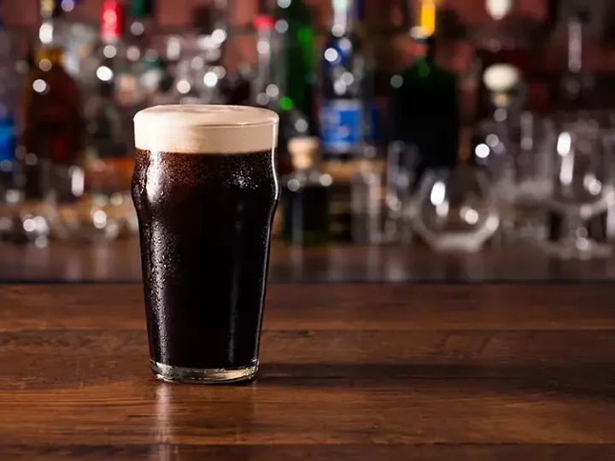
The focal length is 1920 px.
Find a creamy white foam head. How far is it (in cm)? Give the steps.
Location: (206, 128)
Endpoints: (134, 128), (276, 130)
Size in the image = sqrt((276 - 134)^2 + (130 - 128)^2) = 142 px
Real size ≈ 8.1 cm
Depth = focal length * real size / size in the image = 1920 * 8.1 / 142 = 109.5 cm
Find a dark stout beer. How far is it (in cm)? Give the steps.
Location: (203, 236)
Endpoints: (203, 380), (206, 106)
Size in the image = sqrt((206 - 203)^2 + (380 - 106)^2) = 274 px
Real size ≈ 15.9 cm
Depth = focal length * real size / size in the image = 1920 * 15.9 / 274 = 111.4 cm
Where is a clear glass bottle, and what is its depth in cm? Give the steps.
Location: (306, 196)
Endpoints: (304, 137), (307, 245)
Size in the image = sqrt((307 - 304)^2 + (245 - 137)^2) = 108 px
Real size ≈ 11.2 cm
Depth = focal length * real size / size in the image = 1920 * 11.2 / 108 = 199.1 cm
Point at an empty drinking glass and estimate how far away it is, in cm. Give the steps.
Location: (400, 191)
Endpoints: (396, 242), (402, 142)
Size in the image = sqrt((402 - 396)^2 + (242 - 142)^2) = 100 px
Real size ≈ 10.9 cm
Depth = focal length * real size / size in the image = 1920 * 10.9 / 100 = 209.3 cm
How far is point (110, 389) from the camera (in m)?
1.106
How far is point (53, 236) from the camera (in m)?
2.024
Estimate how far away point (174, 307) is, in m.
1.119
